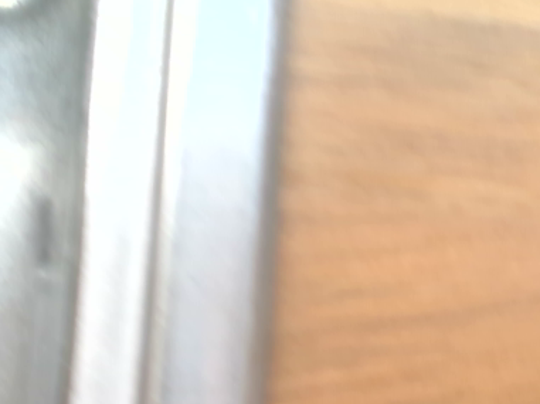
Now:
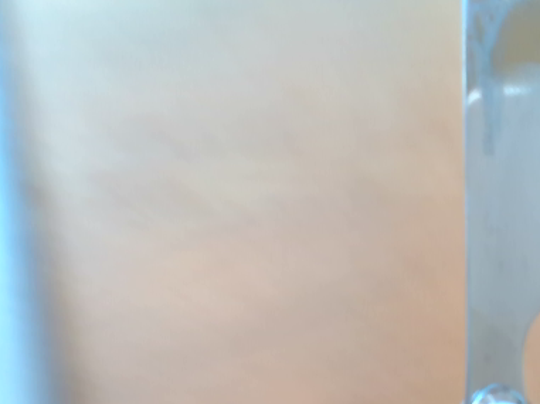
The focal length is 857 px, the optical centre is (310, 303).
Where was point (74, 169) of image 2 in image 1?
[315, 146]
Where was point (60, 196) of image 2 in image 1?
[298, 169]
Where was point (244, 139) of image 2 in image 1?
[472, 147]
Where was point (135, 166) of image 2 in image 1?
[371, 154]
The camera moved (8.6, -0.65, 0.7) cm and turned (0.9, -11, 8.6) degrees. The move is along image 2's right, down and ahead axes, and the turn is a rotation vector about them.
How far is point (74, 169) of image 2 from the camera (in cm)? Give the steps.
In image 1: (315, 146)
Lens distortion: small
Corrected for the turn = (315, 146) rotated by (-0.9, 11, -8.6) degrees = (458, 146)
Parallax in x = 458 - 74 = 384 px
Pixels from centre = 458 - 310 = 148 px
Depth = (focal length × move right - pixels from centre × move ahead) / parallax = (857 × 8.6 - 148 × 0.7) / 384 = (7370.2 - 103.6) / 384 = 7266.6 / 384 = 18.9 cm
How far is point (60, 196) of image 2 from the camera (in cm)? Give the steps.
In image 1: (298, 169)
Lens distortion: small
Corrected for the turn = (298, 169) rotated by (-0.9, 11, -8.6) degrees = (444, 172)
Parallax in x = 444 - 60 = 384 px
Pixels from centre = 444 - 310 = 134 px
Depth = (focal length × move right - pixels from centre × move ahead) / parallax = (857 × 8.6 - 134 × 0.7) / 384 = (7370.2 - 93.8) / 384 = 7276.4 / 384 = 18.9 cm
